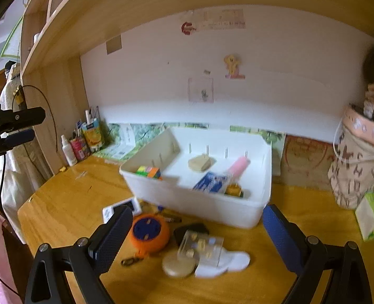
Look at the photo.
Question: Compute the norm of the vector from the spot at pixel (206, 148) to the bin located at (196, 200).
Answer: 24.6 centimetres.

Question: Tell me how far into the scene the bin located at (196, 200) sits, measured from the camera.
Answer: 27.3 centimetres.

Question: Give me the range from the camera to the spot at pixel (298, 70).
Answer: 28.0 centimetres.

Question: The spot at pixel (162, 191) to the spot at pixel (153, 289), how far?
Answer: 18.2 centimetres.

